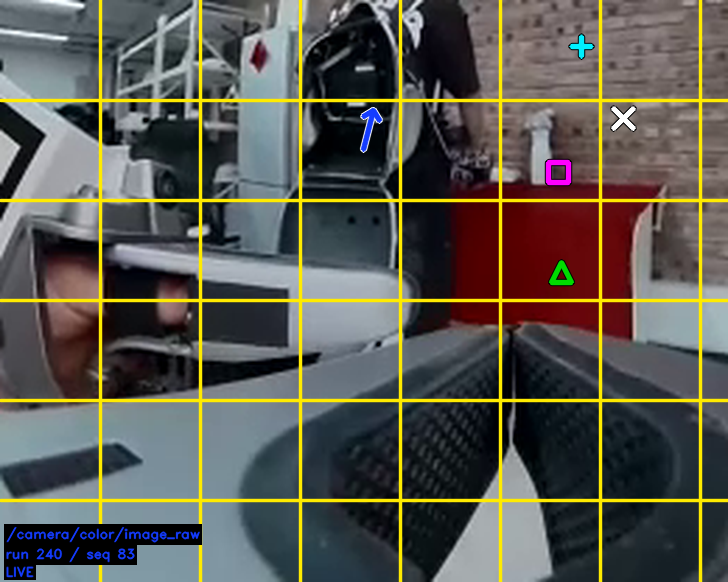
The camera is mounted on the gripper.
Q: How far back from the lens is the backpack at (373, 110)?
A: 1.00 m
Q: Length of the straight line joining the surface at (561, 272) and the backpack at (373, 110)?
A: 0.70 m
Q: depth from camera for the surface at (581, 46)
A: 1.37 m
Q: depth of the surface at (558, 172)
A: 1.64 m
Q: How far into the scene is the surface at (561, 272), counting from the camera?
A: 1.15 m
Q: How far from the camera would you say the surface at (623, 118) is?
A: 1.35 m
